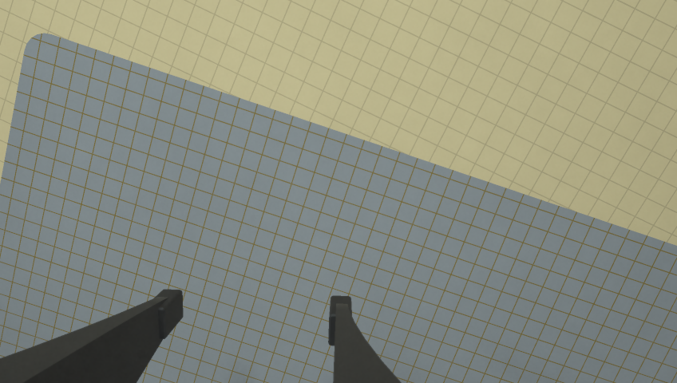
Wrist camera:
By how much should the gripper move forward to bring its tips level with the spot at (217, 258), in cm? 5.2 centimetres
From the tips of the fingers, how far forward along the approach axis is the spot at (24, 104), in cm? 5.5 centimetres
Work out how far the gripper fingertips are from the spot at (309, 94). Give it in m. 0.089 metres
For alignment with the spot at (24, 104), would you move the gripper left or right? left
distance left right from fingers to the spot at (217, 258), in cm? left 2.9 centimetres
